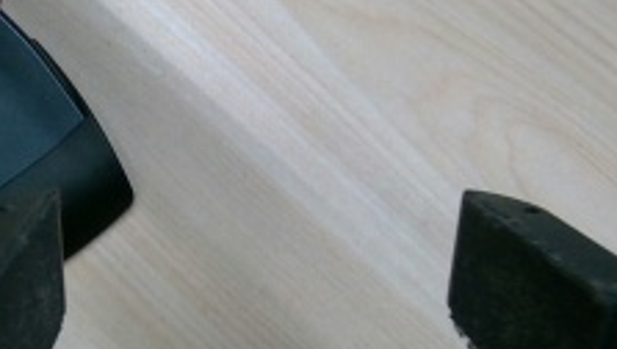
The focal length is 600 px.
Estimate depth: the spot at pixel (112,42). Measure in mm. Just the number. Answer: 190
Next, the distance between the spot at pixel (308,62) and the spot at pixel (297,150). Measure in mm. Just the number. Answer: 31
Is the spot at pixel (261,167) at less than 400 mm from the camera? Answer: Yes.
What's the distance from my viewpoint to the spot at pixel (300,56) in mm? Just the number. Answer: 203
Let me know the depth of the spot at pixel (385,322). Measure in mm. Just the number. Answer: 183
How far away from the viewer does the spot at pixel (308,62) sit in mm? Just the number. Answer: 203
camera to the spot at pixel (297,150) distance pls
Measure in mm. Just the number. Answer: 193
depth from camera for the spot at pixel (338,117)
Measure in mm. Just the number. Answer: 199
